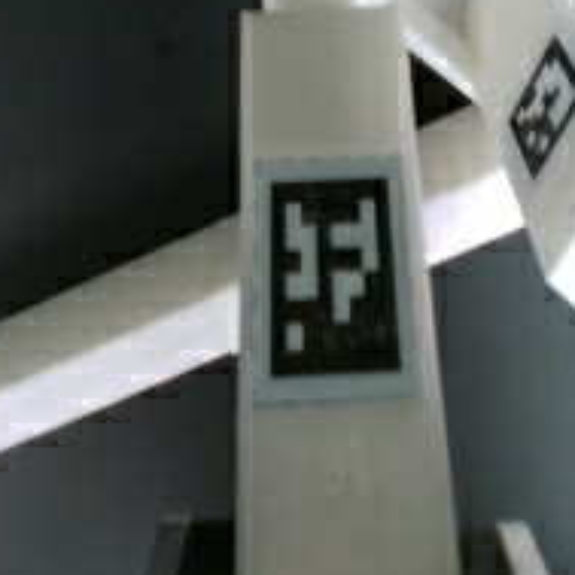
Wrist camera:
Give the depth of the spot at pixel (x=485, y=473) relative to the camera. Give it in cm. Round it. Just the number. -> 31
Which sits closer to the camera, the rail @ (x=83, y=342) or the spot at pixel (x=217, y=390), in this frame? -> rail @ (x=83, y=342)
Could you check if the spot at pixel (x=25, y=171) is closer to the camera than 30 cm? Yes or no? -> Yes.
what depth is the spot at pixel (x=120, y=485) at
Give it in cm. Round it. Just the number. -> 30
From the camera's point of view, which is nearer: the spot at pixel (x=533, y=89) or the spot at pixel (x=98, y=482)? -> spot at pixel (x=533, y=89)
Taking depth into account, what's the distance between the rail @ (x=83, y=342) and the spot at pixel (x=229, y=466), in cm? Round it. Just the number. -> 11
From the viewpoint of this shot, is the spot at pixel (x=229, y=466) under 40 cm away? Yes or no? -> Yes.
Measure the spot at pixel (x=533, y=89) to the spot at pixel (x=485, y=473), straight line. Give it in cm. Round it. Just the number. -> 20
